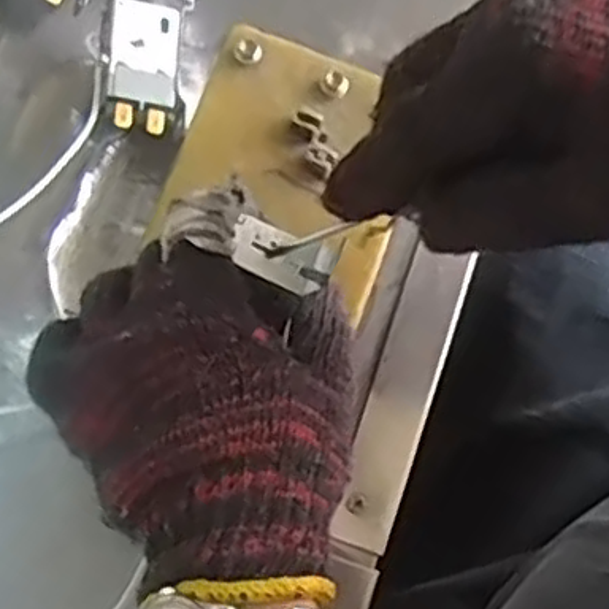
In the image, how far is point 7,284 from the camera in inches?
15.34

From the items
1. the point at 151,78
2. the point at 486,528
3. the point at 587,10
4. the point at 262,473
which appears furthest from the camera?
the point at 486,528

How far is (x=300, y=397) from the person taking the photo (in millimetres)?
304

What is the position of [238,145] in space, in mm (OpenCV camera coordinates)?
(-29, -69, 409)

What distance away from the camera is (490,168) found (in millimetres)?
285

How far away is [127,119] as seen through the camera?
393 millimetres

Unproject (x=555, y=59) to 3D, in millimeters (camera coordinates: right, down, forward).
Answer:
(67, -65, 257)

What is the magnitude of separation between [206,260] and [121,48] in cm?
12.5

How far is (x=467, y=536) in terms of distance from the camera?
442 mm

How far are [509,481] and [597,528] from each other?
0.082m

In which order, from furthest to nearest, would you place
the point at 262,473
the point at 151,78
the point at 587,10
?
the point at 151,78 > the point at 262,473 > the point at 587,10

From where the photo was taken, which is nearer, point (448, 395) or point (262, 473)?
point (262, 473)

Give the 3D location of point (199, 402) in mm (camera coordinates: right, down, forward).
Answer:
(-34, 31, 294)

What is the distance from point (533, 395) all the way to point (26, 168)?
0.269m

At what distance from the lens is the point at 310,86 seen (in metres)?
0.423

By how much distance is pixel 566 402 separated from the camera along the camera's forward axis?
1.523 feet

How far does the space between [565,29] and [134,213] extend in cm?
21.3

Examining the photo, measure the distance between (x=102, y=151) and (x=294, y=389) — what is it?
170 millimetres

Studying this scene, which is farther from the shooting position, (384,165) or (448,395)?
(448,395)

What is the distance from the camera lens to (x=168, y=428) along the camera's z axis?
0.965 feet

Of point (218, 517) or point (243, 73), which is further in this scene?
point (243, 73)

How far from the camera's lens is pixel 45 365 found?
0.333 m

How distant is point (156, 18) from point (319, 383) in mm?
184
